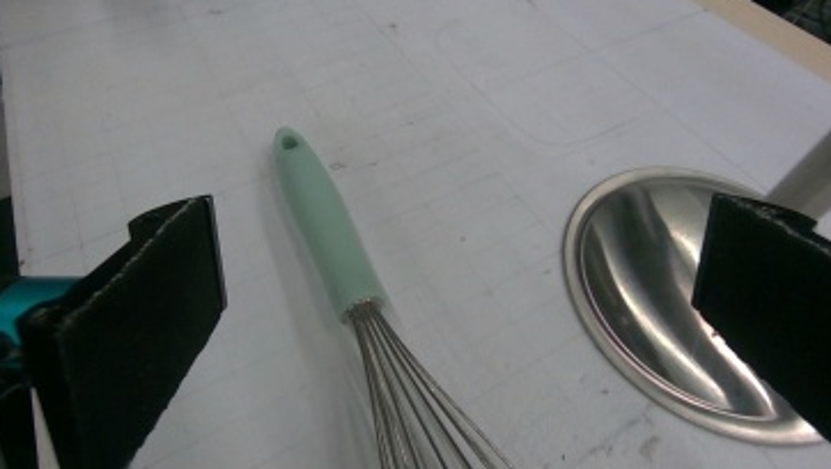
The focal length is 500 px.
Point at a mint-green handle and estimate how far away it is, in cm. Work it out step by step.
Position in the image: (317, 208)
Opposite edges: (302, 229), (346, 209)
Span in pixels = √((346 − 302)² + (229 − 209)²) = 48 px
True span ≈ 2.3 cm
Depth = focal length × true span / span in pixels = 500 × 2.3 / 48 = 24.0 cm
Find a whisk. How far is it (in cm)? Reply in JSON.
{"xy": [430, 437], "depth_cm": 19.6}
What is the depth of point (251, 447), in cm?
19.2
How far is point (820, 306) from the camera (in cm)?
6.9
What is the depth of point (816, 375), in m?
0.070
